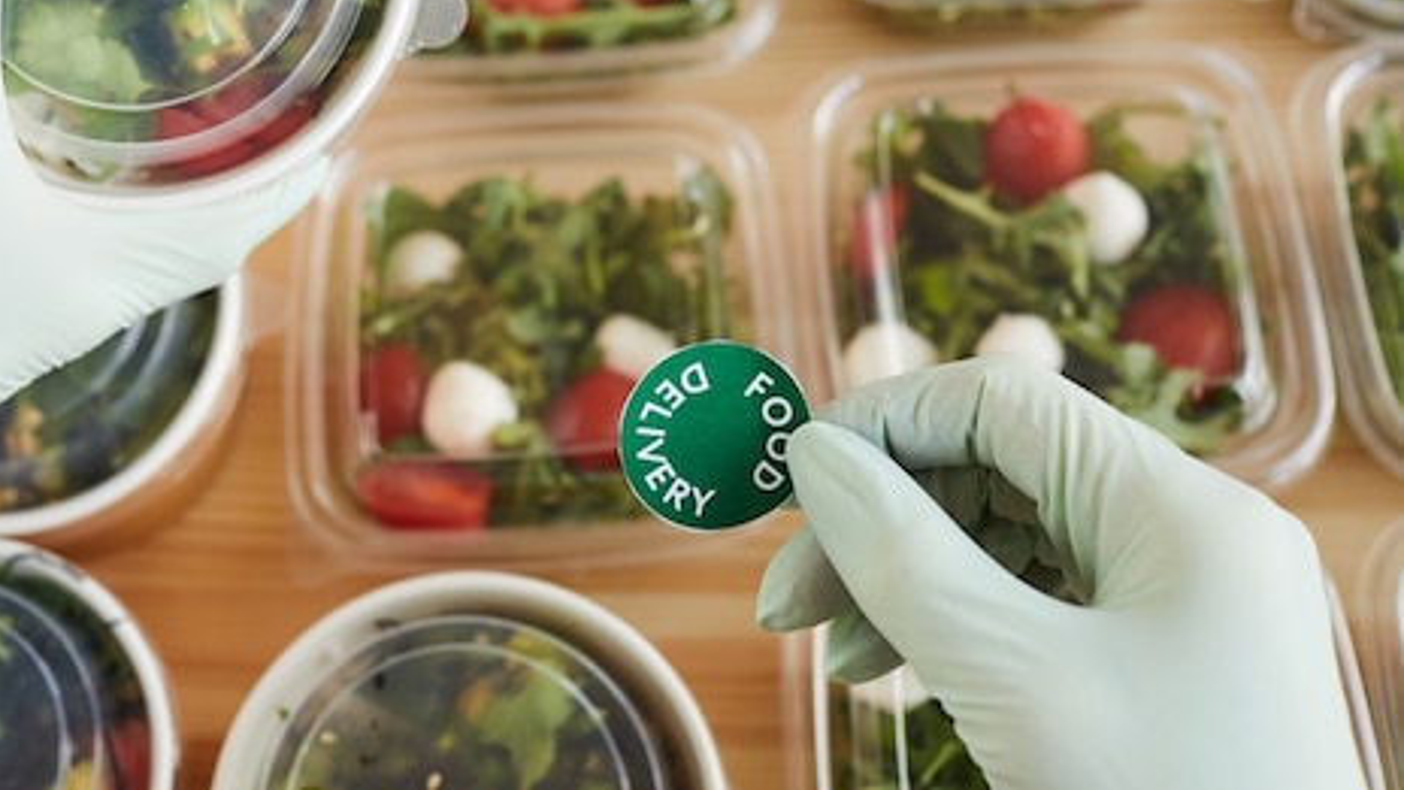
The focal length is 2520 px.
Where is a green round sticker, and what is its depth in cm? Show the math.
Location: (712, 434)
Endpoints: (667, 519), (757, 349)
Size in pixels = √((757 − 667)² + (519 − 349)²) = 192 px
Physical size ≈ 5.1 cm
Depth = focal length × physical size ÷ size in pixels = 2520 × 5.1 ÷ 192 = 66.9 cm
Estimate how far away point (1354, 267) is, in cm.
81.9
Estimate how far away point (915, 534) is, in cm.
64.5
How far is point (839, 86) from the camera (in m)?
0.874
